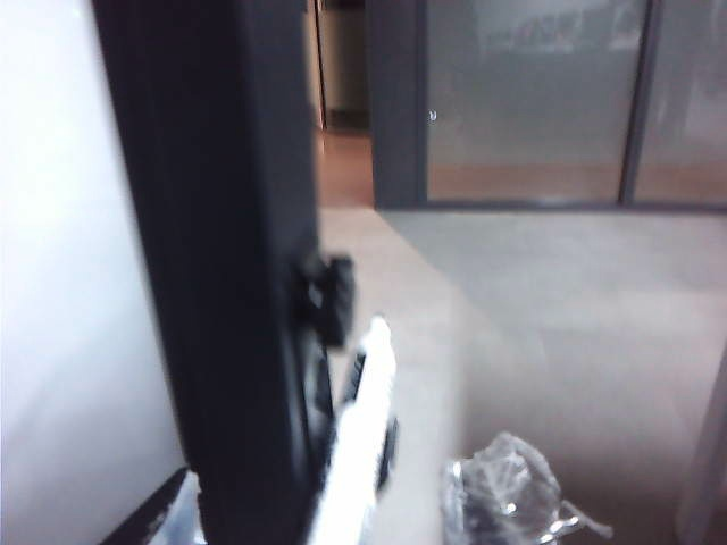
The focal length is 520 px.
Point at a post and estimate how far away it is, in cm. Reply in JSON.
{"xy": [216, 228], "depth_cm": 10.1}
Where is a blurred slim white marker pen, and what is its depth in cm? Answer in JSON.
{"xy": [361, 432], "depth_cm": 14.0}
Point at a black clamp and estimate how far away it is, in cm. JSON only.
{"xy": [328, 298], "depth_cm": 11.4}
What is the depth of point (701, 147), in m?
2.59
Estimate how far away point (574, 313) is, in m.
1.85
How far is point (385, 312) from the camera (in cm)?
191.2
